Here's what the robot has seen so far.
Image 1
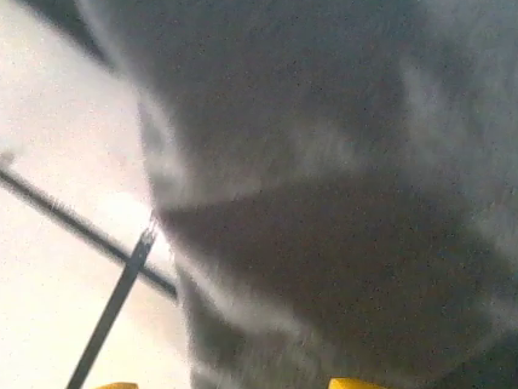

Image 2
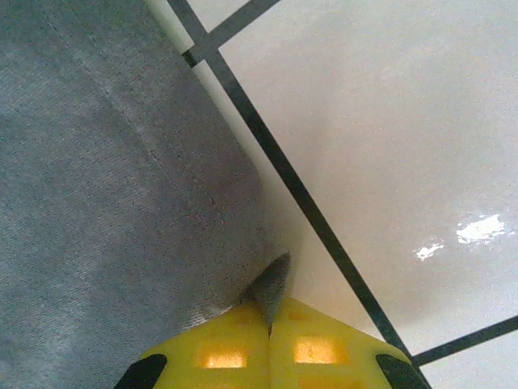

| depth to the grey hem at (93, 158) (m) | 0.086 |
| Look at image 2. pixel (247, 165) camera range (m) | 0.084 |
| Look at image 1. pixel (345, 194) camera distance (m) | 0.104 |
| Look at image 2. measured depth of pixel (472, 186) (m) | 0.078 |
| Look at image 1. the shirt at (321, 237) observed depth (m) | 0.106 |
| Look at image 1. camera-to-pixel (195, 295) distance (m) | 0.115 |
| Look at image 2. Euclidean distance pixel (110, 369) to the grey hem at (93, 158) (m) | 0.066 |
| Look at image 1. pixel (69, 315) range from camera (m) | 0.125 |
